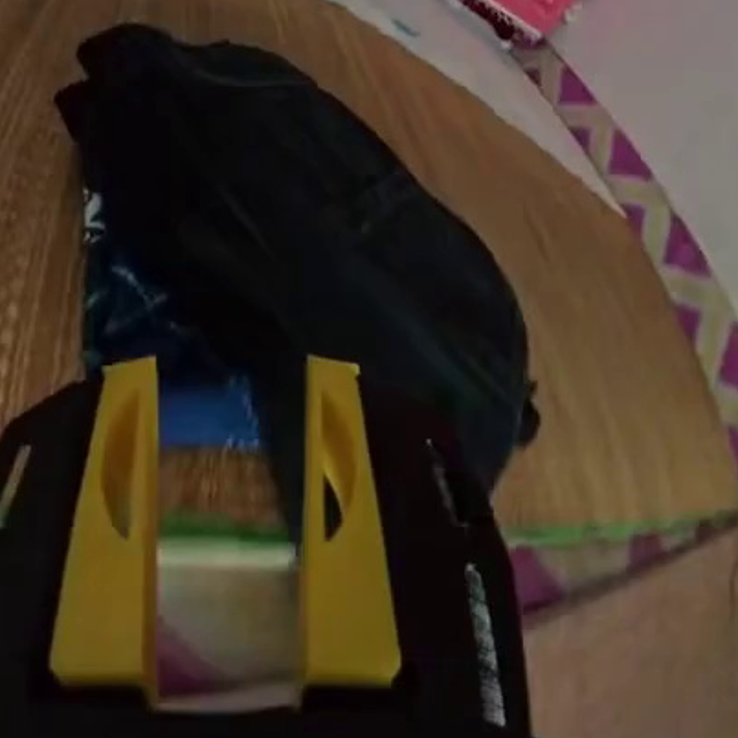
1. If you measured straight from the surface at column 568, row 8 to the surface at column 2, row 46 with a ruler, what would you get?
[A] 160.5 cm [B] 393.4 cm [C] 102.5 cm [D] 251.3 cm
D
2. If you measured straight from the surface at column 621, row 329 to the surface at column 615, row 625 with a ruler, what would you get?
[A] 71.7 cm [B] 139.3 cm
A
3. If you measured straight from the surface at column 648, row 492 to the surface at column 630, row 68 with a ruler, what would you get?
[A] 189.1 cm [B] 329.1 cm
A
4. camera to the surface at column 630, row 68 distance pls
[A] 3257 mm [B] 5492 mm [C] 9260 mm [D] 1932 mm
D
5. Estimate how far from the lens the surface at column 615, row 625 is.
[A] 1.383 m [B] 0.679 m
B
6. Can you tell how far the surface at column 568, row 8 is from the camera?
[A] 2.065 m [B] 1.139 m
A
